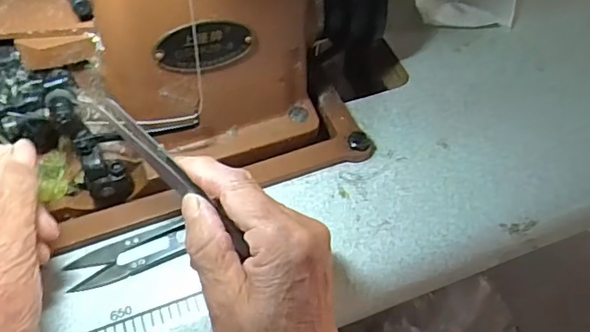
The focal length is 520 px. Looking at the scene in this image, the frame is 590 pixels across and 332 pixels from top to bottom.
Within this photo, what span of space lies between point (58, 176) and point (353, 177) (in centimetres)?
18.7

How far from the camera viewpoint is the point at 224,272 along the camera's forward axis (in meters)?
0.25

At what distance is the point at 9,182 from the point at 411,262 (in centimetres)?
22.4

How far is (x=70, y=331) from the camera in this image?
0.946ft

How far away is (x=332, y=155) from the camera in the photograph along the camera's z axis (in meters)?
0.35

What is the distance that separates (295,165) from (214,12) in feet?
0.39

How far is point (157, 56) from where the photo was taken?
0.28 m

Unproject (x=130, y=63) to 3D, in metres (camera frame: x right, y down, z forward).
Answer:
(-0.089, -0.055, 0.282)

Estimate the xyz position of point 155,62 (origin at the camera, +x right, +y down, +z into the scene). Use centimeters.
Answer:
(-7.5, -5.6, 28.2)

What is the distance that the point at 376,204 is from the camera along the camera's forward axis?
0.34 metres

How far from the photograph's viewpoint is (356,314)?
316 millimetres

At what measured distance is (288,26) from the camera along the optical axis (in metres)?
0.31

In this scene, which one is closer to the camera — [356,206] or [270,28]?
[270,28]

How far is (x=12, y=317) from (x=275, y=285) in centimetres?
11.4

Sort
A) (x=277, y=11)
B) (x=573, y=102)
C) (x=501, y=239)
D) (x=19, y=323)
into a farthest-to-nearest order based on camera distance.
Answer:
(x=573, y=102), (x=501, y=239), (x=277, y=11), (x=19, y=323)

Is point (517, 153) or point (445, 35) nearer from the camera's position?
point (517, 153)

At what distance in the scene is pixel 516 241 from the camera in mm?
342

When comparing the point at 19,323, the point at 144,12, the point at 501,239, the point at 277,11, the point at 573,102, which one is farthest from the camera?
the point at 573,102

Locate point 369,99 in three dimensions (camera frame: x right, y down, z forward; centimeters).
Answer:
(5.6, -5.0, 38.9)

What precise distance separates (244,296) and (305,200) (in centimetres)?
10.7

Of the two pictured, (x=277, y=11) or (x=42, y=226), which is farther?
(x=277, y=11)

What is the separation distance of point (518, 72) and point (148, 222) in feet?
0.97

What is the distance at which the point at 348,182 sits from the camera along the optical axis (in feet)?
1.14
